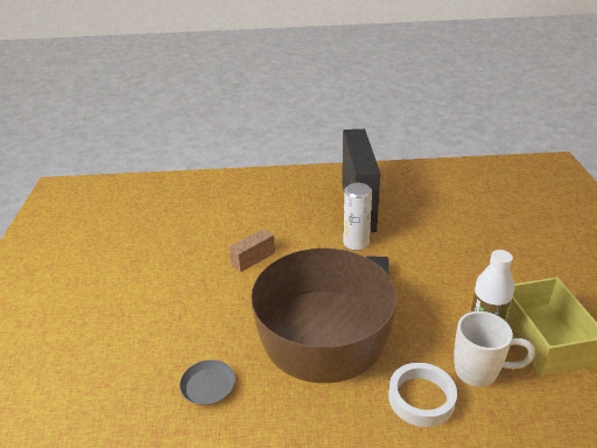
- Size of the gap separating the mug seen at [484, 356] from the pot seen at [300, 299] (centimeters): 9.6
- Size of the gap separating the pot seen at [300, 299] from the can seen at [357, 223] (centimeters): 11.8
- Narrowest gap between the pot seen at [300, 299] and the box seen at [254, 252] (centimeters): 11.3
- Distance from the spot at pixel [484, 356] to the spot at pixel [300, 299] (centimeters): 34.7
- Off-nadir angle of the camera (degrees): 54
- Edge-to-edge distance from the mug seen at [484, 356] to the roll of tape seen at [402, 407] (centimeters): 2.2
